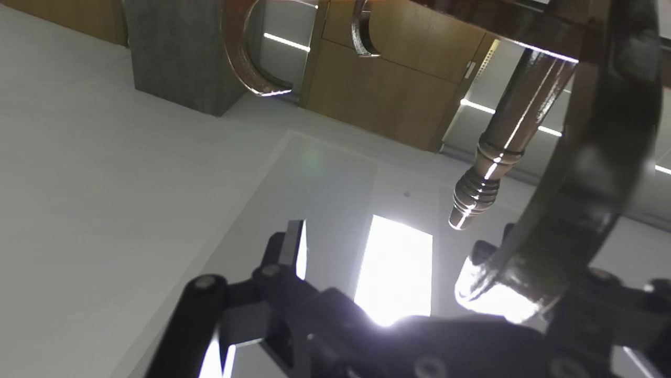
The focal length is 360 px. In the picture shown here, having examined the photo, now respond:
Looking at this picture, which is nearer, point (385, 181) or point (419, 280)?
point (419, 280)

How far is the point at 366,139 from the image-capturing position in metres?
2.508

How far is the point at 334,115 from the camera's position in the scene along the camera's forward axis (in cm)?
259.3

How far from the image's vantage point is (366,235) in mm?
1152

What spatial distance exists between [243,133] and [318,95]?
63.9 centimetres

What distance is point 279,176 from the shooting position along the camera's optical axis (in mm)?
1283

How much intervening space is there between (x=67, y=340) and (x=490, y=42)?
2.403m

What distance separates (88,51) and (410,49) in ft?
7.213

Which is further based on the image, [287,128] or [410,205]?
[287,128]

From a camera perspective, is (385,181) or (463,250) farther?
(385,181)

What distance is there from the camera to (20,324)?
112.8 centimetres

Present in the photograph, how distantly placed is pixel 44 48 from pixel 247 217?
2.346 m

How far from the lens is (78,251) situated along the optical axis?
136.0 cm

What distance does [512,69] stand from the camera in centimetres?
220.7

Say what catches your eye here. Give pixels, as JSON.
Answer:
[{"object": "rack hook", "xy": [561, 231]}]

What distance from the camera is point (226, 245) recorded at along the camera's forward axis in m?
1.000

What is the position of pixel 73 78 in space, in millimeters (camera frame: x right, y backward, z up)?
(-1582, -2214, 679)

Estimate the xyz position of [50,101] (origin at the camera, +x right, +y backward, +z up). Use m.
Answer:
(-1.552, -1.993, 0.483)
